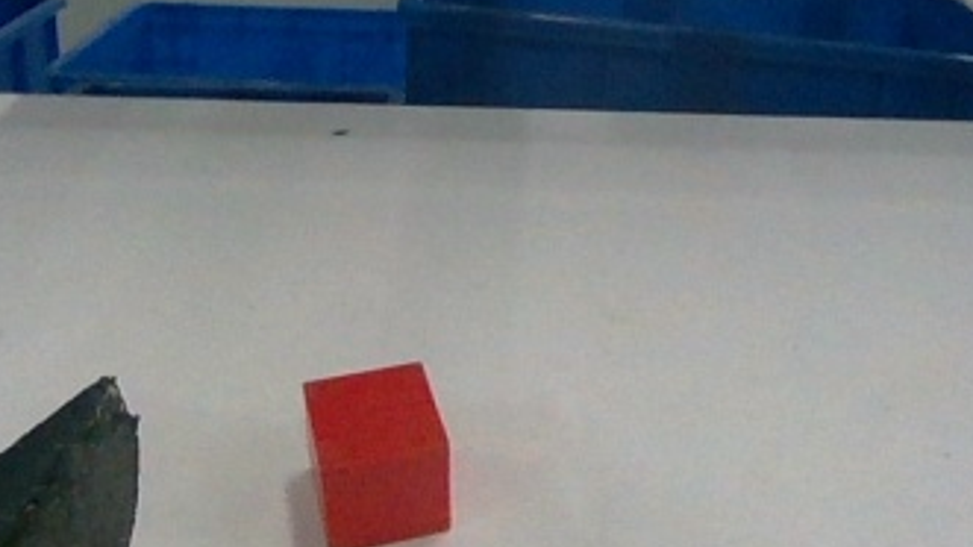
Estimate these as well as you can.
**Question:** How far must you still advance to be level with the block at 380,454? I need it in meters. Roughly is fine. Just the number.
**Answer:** 0.16

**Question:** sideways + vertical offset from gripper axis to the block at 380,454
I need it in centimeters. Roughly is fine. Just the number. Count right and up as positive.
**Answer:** -5, -16

